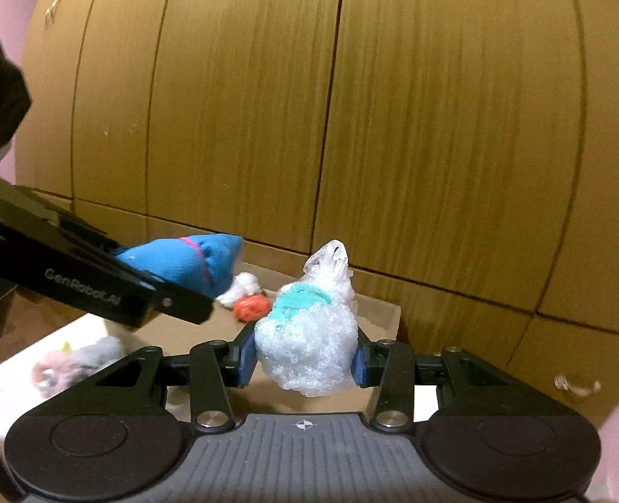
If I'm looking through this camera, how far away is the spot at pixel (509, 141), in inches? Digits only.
10.1
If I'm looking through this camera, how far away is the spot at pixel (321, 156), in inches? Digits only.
13.9
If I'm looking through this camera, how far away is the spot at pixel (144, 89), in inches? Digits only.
16.8
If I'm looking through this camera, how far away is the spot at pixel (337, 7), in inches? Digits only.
11.2
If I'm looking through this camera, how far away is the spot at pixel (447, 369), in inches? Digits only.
3.0
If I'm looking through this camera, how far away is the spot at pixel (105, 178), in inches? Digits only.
20.7
